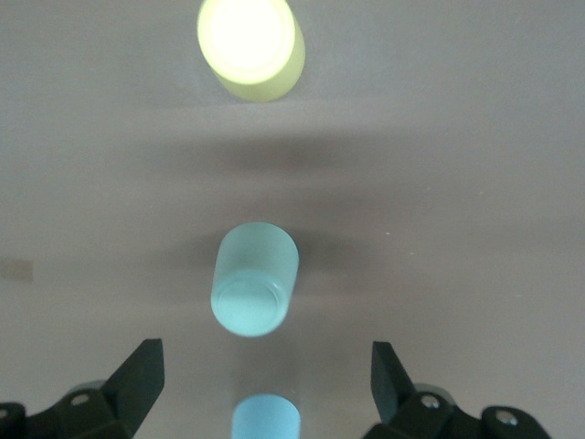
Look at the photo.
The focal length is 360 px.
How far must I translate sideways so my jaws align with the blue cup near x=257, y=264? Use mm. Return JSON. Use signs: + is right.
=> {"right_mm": -16}
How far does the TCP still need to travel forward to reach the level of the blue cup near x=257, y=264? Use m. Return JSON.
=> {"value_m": 0.099}
